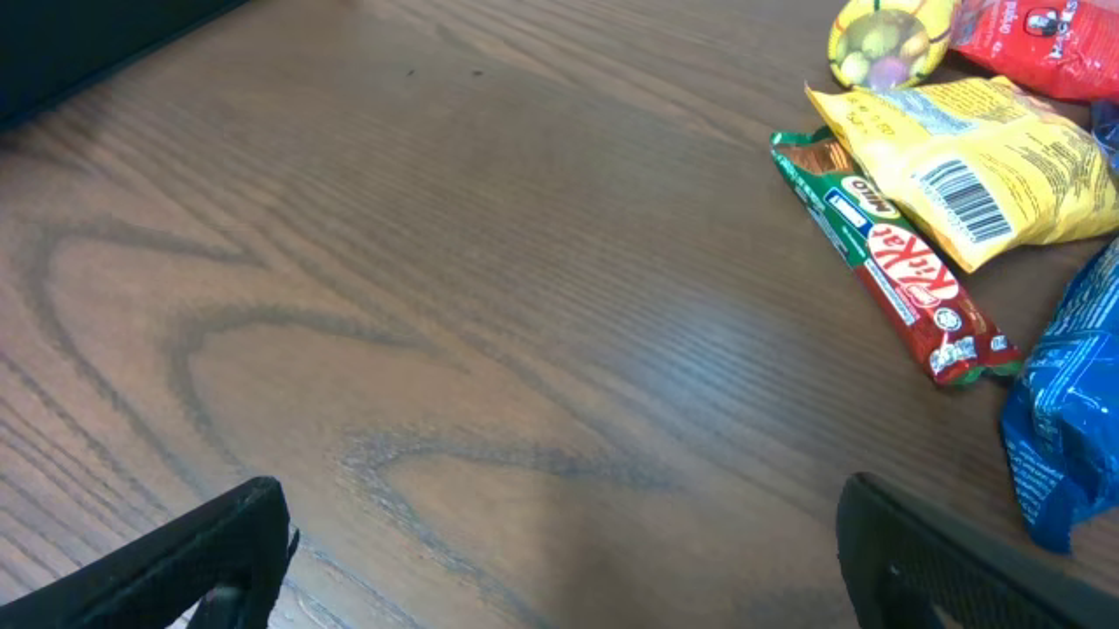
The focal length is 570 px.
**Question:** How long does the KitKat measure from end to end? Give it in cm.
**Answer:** 13.7

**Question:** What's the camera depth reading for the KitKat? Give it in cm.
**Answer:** 22.6

